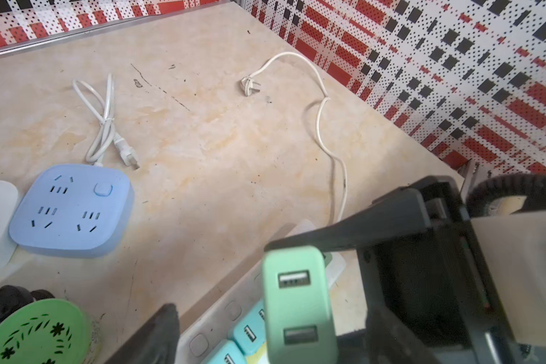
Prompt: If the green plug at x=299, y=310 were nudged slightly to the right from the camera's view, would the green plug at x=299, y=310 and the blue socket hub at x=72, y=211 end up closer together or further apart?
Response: further apart

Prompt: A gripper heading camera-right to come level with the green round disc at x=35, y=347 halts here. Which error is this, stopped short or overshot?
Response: overshot

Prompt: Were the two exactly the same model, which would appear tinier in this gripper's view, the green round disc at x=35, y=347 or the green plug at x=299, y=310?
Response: the green round disc

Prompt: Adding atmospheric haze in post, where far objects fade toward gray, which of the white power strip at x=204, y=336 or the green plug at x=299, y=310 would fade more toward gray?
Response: the white power strip

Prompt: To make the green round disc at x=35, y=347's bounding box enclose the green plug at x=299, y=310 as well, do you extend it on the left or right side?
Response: right

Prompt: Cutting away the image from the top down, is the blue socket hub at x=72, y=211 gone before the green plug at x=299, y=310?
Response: yes

